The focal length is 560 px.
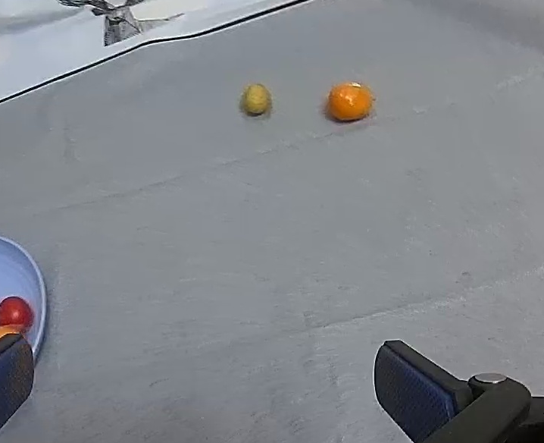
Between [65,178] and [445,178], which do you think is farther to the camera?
[65,178]

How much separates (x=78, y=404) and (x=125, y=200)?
192 mm

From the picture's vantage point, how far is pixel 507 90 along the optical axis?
49.6cm

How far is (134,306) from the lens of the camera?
429 millimetres

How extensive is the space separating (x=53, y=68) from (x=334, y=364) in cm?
49.9

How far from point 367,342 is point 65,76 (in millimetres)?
472

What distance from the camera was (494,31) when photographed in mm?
536

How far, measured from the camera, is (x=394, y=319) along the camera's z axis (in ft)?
1.270

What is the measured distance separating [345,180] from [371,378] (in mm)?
172

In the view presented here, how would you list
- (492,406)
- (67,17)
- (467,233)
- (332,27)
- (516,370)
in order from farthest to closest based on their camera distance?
(67,17) → (332,27) → (467,233) → (516,370) → (492,406)

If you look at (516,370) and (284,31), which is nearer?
(516,370)

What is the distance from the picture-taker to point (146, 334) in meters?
0.412

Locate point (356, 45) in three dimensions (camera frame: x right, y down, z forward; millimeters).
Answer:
(90, -179, 564)

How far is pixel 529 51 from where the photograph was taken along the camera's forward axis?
515 millimetres

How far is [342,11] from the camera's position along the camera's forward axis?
1.959ft

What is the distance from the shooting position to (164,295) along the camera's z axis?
431 mm

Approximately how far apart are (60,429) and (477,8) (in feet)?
1.833

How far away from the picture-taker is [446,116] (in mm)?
493

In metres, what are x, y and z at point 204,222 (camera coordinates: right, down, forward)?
(-0.056, 0.001, 0.468)

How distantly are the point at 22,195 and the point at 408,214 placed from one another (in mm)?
363

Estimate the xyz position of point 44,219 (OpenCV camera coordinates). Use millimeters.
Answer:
(-211, -1, 499)

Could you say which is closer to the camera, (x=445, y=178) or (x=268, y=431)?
(x=268, y=431)

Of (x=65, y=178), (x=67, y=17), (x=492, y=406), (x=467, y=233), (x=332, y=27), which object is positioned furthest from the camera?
(x=67, y=17)
